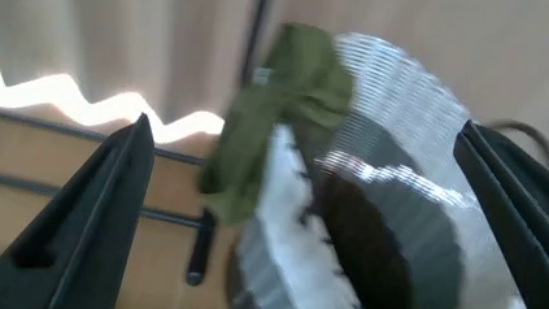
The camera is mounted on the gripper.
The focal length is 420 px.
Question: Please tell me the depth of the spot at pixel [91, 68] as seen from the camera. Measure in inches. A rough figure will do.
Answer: Close to 37 inches.

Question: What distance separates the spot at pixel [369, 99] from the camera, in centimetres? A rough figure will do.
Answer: Estimated at 76 centimetres.

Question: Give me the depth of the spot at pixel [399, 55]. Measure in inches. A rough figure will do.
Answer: Around 27 inches.

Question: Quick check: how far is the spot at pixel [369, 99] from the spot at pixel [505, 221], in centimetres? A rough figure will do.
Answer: I get 63 centimetres.

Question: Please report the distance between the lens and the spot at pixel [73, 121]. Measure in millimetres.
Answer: Roughly 925 millimetres.

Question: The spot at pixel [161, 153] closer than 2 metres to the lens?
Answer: yes

